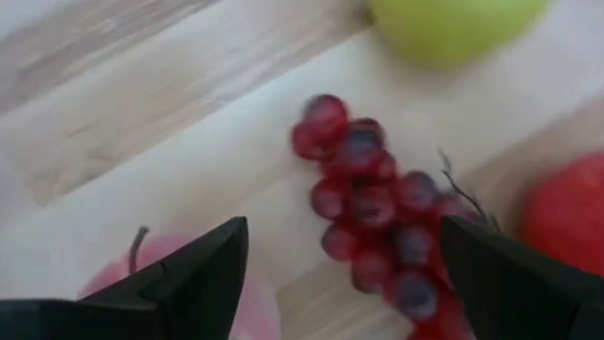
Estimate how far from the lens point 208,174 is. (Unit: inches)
Roughly 6.7 inches

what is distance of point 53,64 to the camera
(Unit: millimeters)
Roughly 162 millimeters

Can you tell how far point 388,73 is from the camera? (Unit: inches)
Roughly 6.8 inches

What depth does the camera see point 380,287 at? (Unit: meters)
Roughly 0.154 meters

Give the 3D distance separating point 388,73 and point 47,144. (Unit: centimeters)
Roughly 16.6 centimeters

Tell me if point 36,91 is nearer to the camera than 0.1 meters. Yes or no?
No

